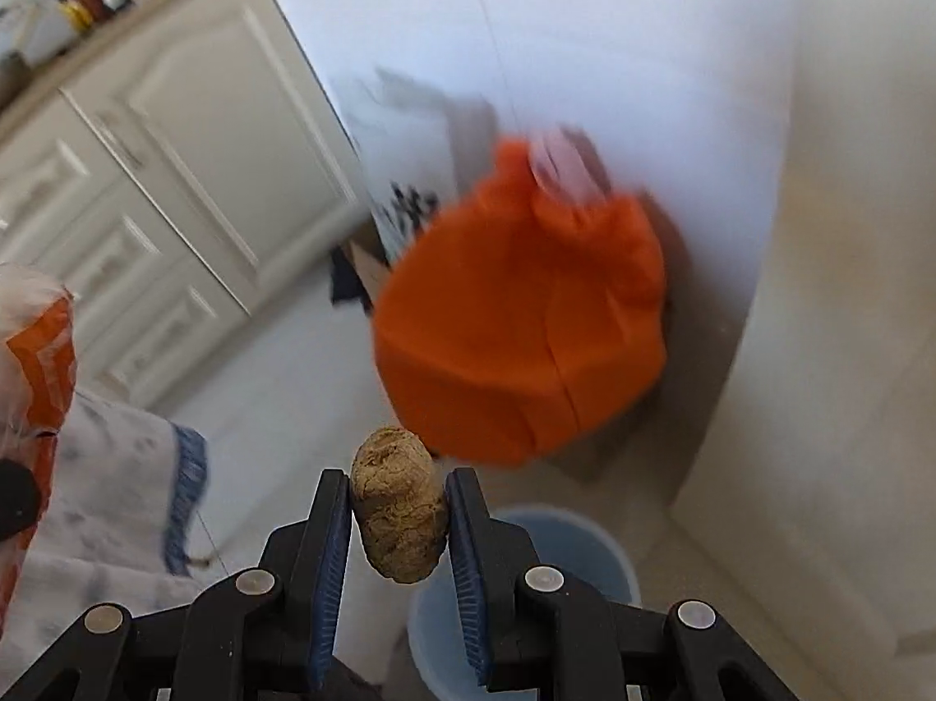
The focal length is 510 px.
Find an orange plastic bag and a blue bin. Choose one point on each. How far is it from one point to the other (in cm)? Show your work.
Orange plastic bag: at (516, 327), depth ≈ 54.7 cm
Blue bin: at (570, 542), depth ≈ 52.4 cm
Gap in the image plane ≈ 25.0 cm
Depth gap = 54.7 − 52.4 = 2.3 cm
Total distance = √(gap in the image plane² + depth gap²) = √(25.0² + 2.3²) = 25.1 cm
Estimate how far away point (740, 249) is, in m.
0.404
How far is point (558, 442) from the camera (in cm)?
51.1
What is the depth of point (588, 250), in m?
0.489
